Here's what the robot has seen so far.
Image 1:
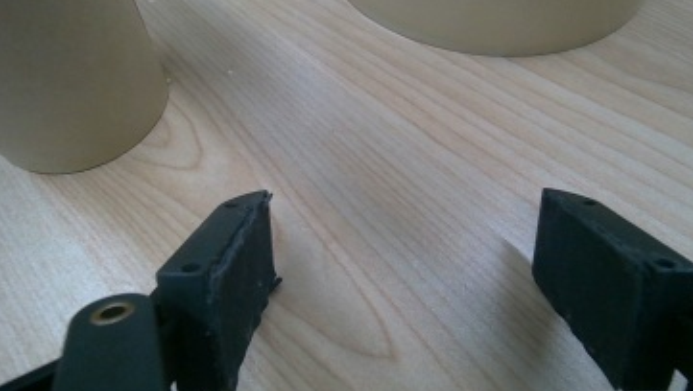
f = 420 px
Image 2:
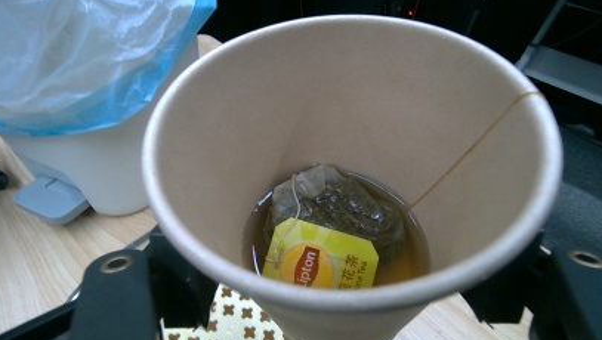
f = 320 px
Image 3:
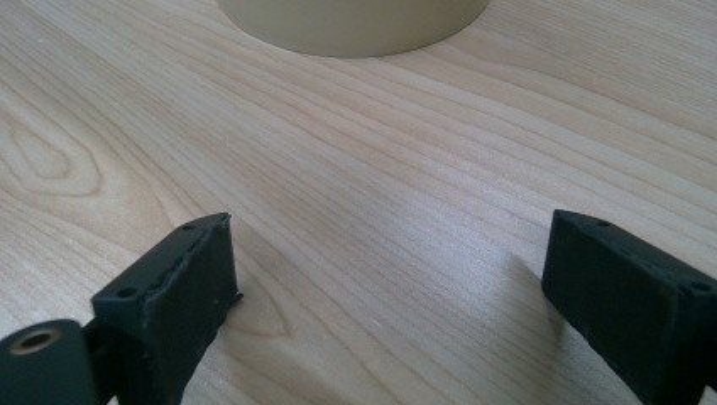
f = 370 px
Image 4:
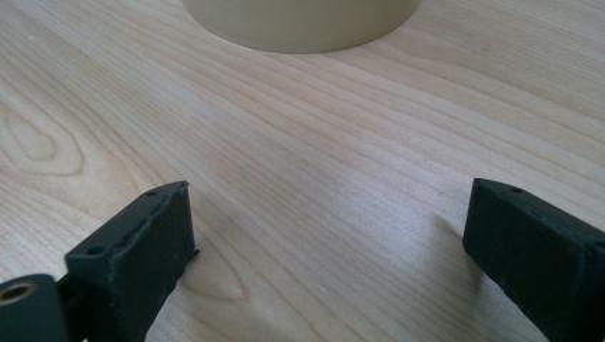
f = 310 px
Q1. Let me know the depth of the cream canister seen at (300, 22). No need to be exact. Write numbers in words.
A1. one hundred twenty-six millimetres

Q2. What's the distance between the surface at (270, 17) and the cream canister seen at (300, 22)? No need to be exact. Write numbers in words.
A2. twelve millimetres

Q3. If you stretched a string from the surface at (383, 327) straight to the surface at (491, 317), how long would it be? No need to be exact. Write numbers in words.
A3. thirty-two millimetres

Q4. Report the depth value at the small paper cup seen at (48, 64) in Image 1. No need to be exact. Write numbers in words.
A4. ninety-seven millimetres

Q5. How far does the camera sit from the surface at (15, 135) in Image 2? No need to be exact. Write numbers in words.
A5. two hundred seventy-four millimetres

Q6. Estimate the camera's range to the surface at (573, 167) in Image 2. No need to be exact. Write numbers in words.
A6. one thousand four hundred fifty-four millimetres

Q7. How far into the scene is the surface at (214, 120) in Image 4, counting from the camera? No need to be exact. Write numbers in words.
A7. one hundred twenty-two millimetres

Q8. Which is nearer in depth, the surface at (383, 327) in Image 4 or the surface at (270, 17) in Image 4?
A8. the surface at (383, 327) in Image 4

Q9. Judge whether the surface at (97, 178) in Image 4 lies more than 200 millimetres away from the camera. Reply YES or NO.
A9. NO

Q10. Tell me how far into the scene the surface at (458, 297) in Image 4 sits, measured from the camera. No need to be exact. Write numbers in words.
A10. ninety-two millimetres

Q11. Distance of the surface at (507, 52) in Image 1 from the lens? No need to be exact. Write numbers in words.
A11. one hundred forty millimetres

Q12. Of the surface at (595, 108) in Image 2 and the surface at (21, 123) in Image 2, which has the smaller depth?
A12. the surface at (21, 123) in Image 2

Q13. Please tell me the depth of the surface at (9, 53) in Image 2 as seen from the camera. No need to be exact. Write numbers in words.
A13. two hundred four millimetres

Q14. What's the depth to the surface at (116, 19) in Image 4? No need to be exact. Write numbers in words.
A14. one hundred fifty-one millimetres

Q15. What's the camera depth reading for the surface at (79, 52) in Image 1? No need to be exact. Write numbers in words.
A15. one hundred one millimetres

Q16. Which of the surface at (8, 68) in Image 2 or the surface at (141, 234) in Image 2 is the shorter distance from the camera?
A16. the surface at (8, 68) in Image 2

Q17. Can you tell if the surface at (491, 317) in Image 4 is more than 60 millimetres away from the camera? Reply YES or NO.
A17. YES

